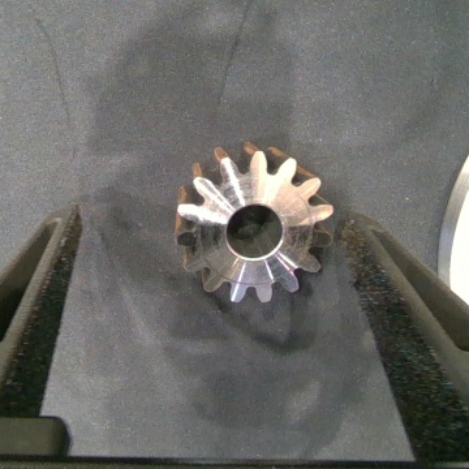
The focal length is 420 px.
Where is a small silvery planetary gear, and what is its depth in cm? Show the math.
Position in the image: (246, 232)
Edge pixels: (179, 207), (314, 238)
Span in the image = sqrt((314 - 179)^2 + (238 - 207)^2) = 139 px
Actual span: about 3.8 cm
Distance = focal length * actual span / span in the image = 420 * 3.8 / 139 = 11.5 cm
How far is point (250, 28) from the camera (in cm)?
11.8
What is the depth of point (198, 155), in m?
0.129
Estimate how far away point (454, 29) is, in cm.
11.8
